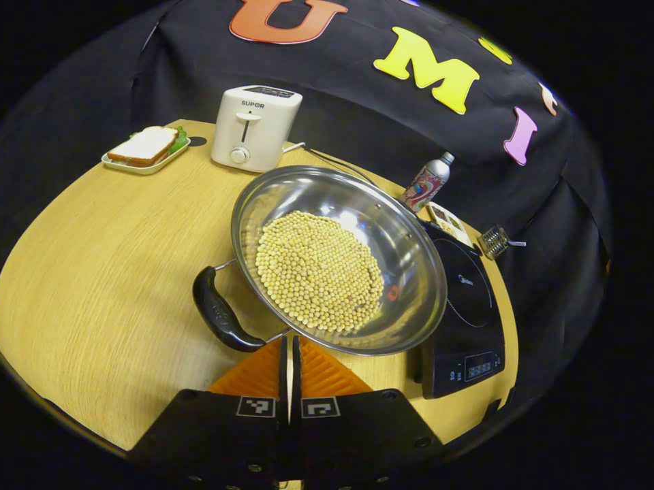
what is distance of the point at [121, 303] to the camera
Approximately 130 mm.
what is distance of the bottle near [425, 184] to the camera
Approximately 436 mm.
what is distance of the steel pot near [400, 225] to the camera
Approximately 298 mm.
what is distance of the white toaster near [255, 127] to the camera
Approximately 272 mm.
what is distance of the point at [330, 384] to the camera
Approximately 84 mm.
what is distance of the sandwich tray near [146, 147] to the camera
Approximately 231 mm.
